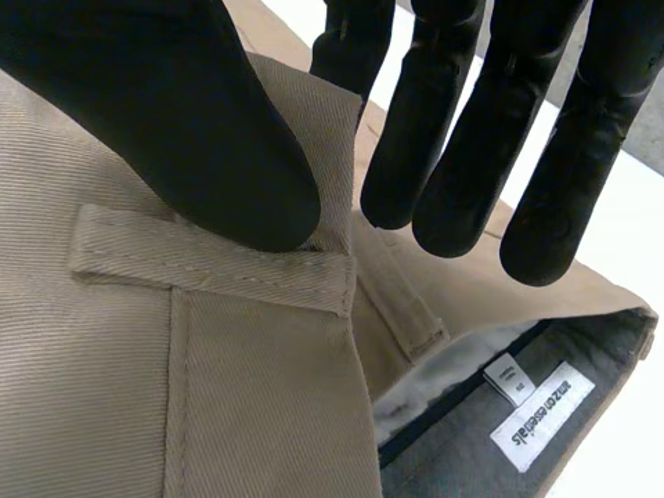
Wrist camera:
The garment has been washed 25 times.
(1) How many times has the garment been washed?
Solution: 25 times
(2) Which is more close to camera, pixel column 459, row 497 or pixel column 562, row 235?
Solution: Pixel column 562, row 235.
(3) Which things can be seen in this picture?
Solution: Black gripper fingers, a tan garment with loops and a dark lining, white labels, a white surface and a patch of grey.
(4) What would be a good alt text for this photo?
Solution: Black gripper fingers hold the edge of a tan garment above a white surface.
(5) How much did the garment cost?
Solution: The photo doesn't show its price.
